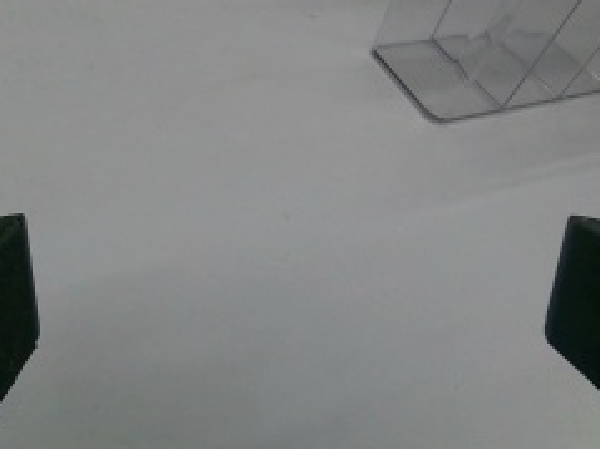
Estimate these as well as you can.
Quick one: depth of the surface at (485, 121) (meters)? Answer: The camera is 0.267 meters from the surface at (485, 121).
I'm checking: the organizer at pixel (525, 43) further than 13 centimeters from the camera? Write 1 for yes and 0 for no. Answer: 1
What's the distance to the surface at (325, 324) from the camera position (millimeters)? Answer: Approximately 175 millimeters.
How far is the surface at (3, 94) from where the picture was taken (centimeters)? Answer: About 20.0 centimeters from the camera.
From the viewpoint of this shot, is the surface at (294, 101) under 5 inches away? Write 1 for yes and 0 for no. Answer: 0
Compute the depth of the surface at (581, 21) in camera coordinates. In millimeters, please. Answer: Somewhere near 242 millimeters.
